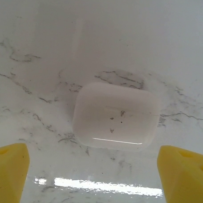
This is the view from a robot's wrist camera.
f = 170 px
Operator: How do the spot at pixel (137, 79) and the spot at pixel (31, 24) compare, which is closer to the camera?
Robot: spot at pixel (31, 24)
Operator: The spot at pixel (46, 184) — depth in millimeters? Number only.
Robot: 131
Operator: Report the depth value at the spot at pixel (168, 132). Report lengths in millimeters. Number only.
Robot: 146
Operator: Depth estimate for the spot at pixel (153, 149), please. Report lengths in millimeters. Number only.
Robot: 145
